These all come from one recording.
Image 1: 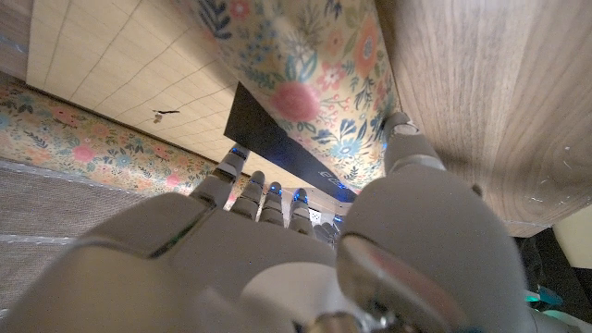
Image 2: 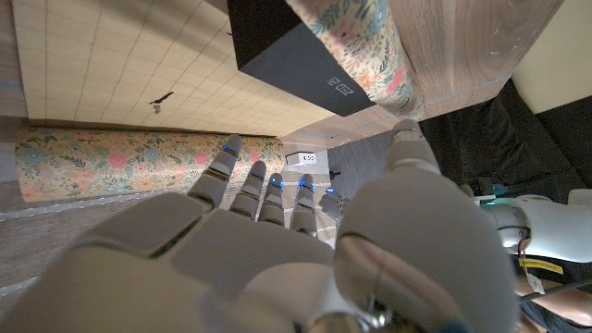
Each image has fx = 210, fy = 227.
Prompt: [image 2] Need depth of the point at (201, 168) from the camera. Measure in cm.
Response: Roughly 43.3 cm

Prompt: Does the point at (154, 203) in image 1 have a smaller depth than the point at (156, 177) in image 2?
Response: Yes

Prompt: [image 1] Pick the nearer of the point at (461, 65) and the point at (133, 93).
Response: The point at (461, 65)

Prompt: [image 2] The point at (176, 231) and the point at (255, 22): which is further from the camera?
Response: The point at (255, 22)

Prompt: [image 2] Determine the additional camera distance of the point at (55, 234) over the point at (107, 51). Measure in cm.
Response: Roughly 18.7 cm

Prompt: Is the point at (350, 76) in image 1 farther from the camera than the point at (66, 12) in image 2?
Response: No

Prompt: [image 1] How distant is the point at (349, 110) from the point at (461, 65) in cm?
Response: Roughly 10.0 cm

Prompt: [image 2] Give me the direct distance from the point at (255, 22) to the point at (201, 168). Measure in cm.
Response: Roughly 35.0 cm

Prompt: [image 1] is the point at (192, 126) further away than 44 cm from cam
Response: No

